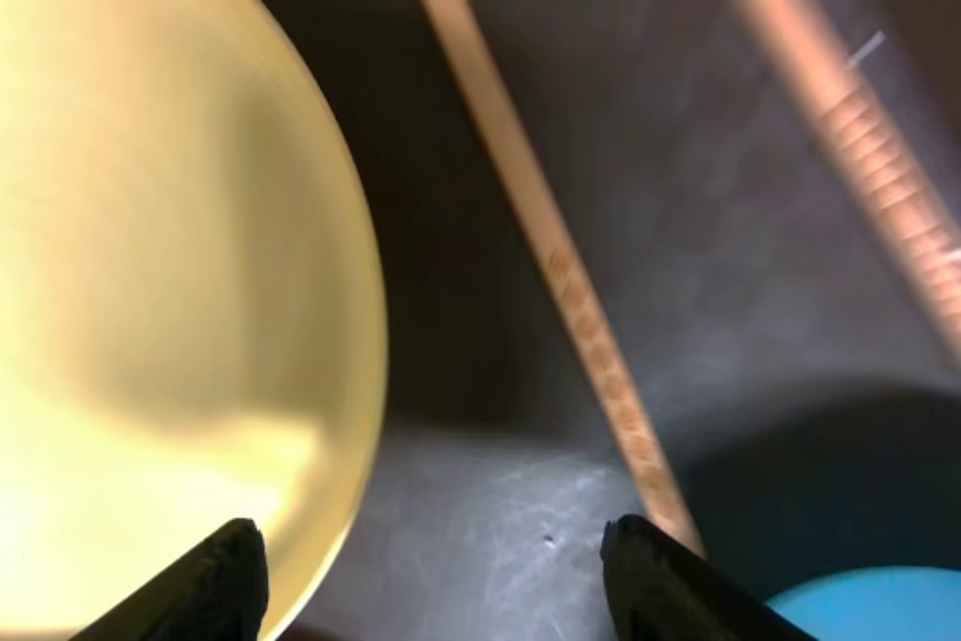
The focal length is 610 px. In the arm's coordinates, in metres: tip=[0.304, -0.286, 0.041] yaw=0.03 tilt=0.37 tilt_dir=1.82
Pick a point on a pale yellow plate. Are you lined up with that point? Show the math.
Pale yellow plate: at (108, 345)
Going straight down, the gripper lands at: (439, 473)
Gap right in the picture ≈ -0.075 m
Gap up in the picture ≈ 0.026 m
Picture right, in the arm's axes = (cos(yaw), sin(yaw)) = (cos(0.03), sin(0.03)) = (1.000, 0.030)
Picture up, in the arm's axes = (-sin(yaw), cos(yaw)) = (-0.030, 1.000)
Move = gap right × picture right + gap up × picture up = -0.075 × (1.000, 0.030) + 0.026 × (-0.030, 1.000) = (-0.076, 0.024) m
Goal = tip + move = (0.304, -0.286) + (-0.076, 0.024) = (0.228, -0.262) m
Length of the move = √((-0.076)² + 0.024²) = 0.080 m
Lined up (within 0.02 m)? 0.080 ≥ 0.02, so no
